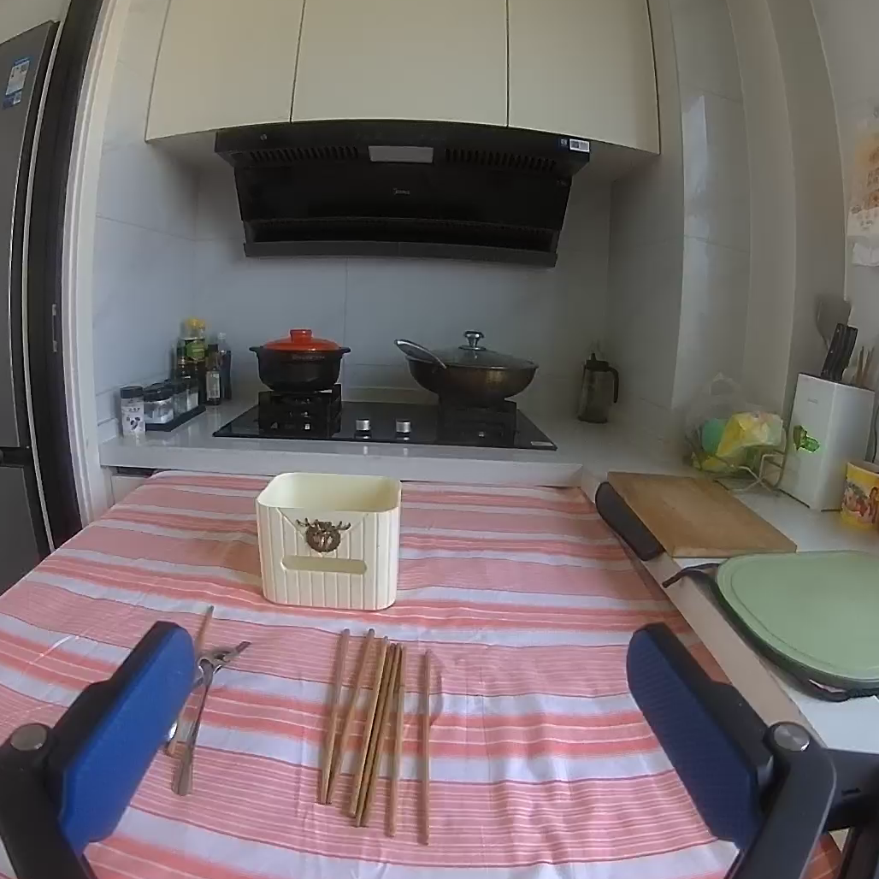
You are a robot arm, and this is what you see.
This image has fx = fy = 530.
Is the red-lidded pot at x=300, y=362 neither right of the centre nor in the exact middle of the photo?
Answer:
yes
Turned upside down by a half turn, would the image show the wooden cutting board at x=690, y=516 in its left half?
Answer:
yes
To move the wooden cutting board at x=690, y=516 off the picture by the shortest route, should it be slid right or left?
Answer:
right
